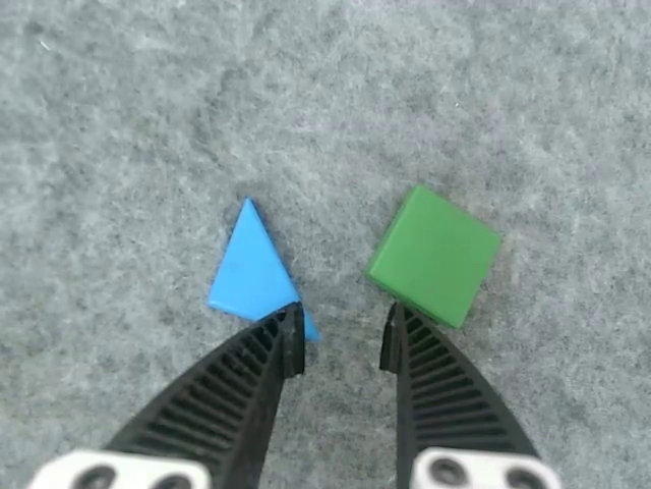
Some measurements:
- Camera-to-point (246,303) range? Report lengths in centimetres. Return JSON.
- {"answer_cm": 13.6}
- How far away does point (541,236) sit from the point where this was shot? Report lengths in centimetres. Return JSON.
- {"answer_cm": 17.3}
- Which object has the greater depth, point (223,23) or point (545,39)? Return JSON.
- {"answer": "point (545,39)"}
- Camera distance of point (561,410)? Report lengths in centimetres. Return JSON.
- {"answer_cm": 16.5}
